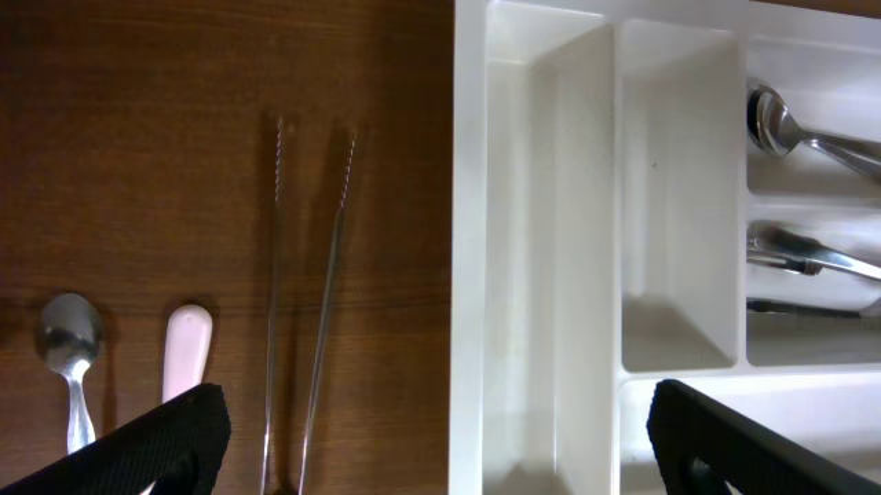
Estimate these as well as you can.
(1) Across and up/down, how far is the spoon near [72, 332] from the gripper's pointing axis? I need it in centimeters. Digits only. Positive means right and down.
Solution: (-19.1, 6.8)
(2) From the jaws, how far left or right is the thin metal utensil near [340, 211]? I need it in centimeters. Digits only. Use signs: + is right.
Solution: -5.8
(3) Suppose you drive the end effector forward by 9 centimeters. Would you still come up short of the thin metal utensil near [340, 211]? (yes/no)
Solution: yes
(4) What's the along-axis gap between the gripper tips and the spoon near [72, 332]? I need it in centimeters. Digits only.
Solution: 11.6
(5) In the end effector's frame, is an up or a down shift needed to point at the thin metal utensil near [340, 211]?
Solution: down
